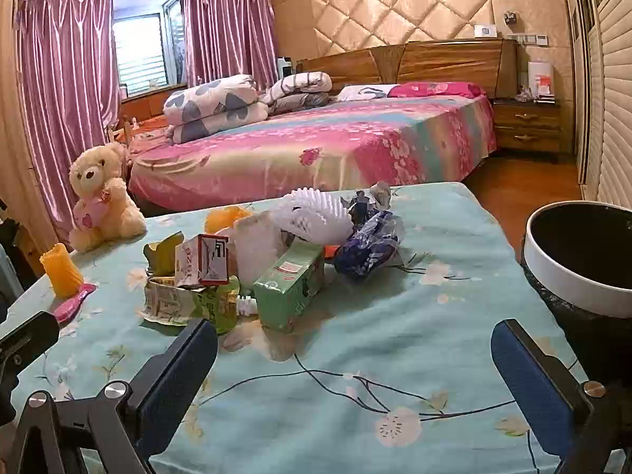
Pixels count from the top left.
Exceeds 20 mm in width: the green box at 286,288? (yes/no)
Yes
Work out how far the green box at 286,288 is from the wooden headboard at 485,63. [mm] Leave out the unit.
2463
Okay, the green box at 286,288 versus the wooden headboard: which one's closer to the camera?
green box
